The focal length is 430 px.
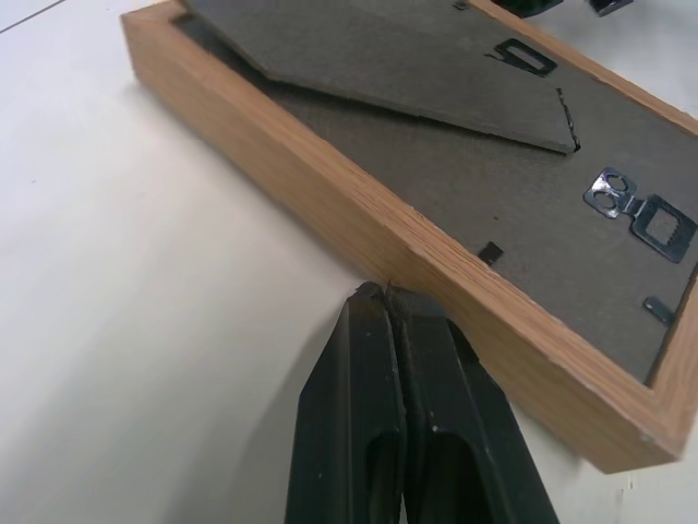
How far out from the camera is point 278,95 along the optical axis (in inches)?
4.28

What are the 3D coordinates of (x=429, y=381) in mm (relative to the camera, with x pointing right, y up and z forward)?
(12, -18, 64)

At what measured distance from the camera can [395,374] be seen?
67mm

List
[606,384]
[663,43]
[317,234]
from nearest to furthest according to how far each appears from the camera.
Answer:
[606,384] → [317,234] → [663,43]

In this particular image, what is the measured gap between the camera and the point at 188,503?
81 millimetres

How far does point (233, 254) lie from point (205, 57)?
5.2cm

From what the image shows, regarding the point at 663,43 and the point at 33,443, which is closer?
the point at 33,443

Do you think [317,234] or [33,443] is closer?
[33,443]

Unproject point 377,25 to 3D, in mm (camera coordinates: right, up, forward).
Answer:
(8, 69, 123)

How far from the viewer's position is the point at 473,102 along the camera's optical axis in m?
0.12

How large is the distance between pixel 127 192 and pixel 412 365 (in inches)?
3.61

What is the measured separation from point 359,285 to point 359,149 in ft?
0.11

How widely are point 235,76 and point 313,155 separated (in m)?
0.03

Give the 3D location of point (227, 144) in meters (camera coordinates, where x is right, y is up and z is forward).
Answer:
(-0.033, 0.032, 0.116)

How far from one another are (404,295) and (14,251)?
0.09m

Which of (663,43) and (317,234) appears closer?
(317,234)

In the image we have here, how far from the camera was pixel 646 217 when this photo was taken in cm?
11.1

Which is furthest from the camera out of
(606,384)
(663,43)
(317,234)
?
(663,43)

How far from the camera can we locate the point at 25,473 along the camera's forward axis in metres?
0.08

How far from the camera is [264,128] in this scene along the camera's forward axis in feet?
0.33

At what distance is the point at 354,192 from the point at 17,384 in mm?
80

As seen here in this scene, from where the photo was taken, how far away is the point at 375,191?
3.78 inches

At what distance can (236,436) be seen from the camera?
0.09 m
